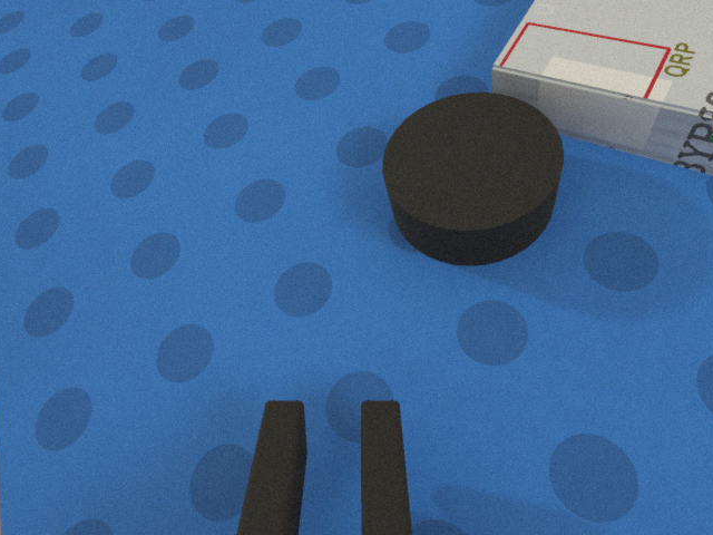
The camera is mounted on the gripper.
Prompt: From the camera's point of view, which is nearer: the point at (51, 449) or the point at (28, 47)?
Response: the point at (51, 449)

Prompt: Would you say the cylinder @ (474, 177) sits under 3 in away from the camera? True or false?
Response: false

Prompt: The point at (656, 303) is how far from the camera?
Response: 5.3 in

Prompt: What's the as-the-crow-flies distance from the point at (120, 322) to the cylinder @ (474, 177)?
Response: 4.9 in

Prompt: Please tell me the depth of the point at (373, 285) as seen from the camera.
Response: 6.1 in

